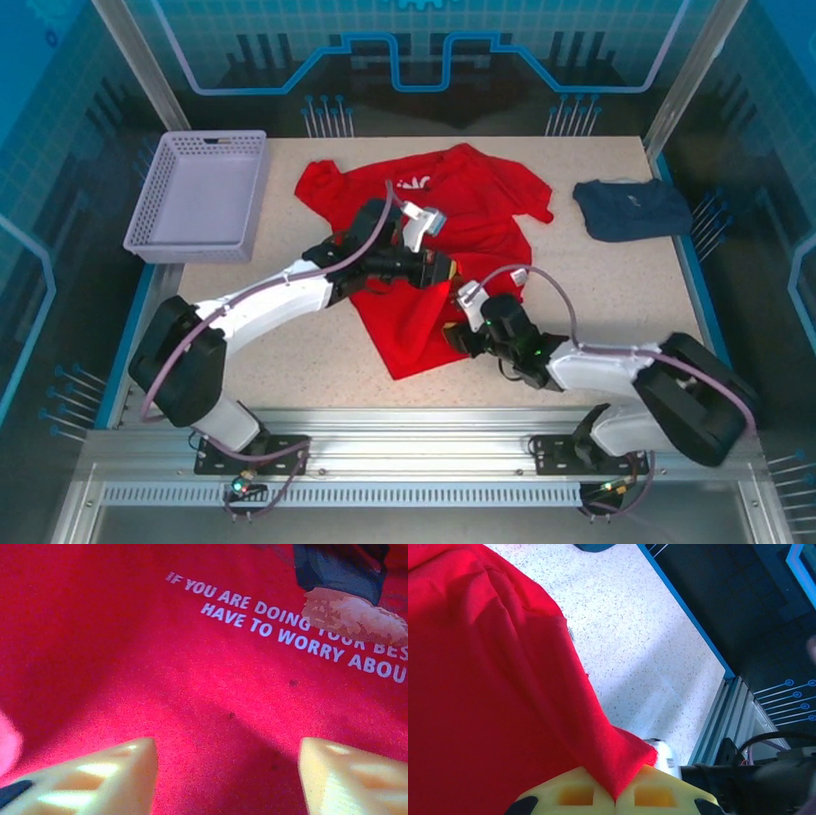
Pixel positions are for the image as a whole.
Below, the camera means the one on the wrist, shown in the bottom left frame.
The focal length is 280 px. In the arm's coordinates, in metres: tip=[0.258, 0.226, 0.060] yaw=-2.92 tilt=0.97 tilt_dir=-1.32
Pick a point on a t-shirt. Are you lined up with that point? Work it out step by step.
T-shirt: at (123, 681)
Where the gripper would land, going straight down: (232, 765)
Offset right in the image ≈ -0.058 m
Offset up in the image ≈ 0.044 m
Image right, in the arm's axes = (cos(yaw), sin(yaw)) = (cos(-2.92), sin(-2.92)) = (-0.976, -0.220)
Image up, in the arm's axes = (-sin(yaw), cos(yaw)) = (0.220, -0.976)
Move = offset right * image right + offset up * image up = -0.058 * (-0.976, -0.220) + 0.044 * (0.220, -0.976) = (0.066, -0.030) m
New position = tip + move = (0.258, 0.226) + (0.066, -0.030) = (0.324, 0.196) m
Distance to move = sqrt(0.066^2 + (-0.030)^2) = 0.072 m
Lined up (within 0.02 m)? 0.072 >= 0.02, so no
